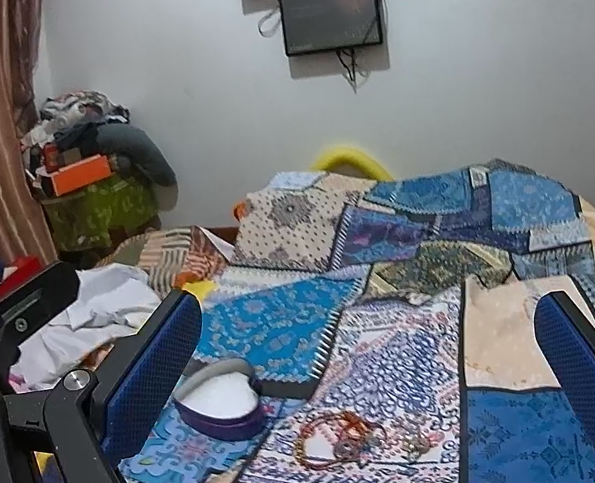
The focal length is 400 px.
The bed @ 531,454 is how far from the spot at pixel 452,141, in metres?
1.476 m

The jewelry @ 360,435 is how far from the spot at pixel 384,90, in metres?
1.443 m

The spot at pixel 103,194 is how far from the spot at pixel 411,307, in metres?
1.533 m

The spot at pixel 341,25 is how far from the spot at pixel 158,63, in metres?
0.924 m

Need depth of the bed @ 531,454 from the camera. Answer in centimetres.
23.0 cm

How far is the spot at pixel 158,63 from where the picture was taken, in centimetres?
170.7 cm

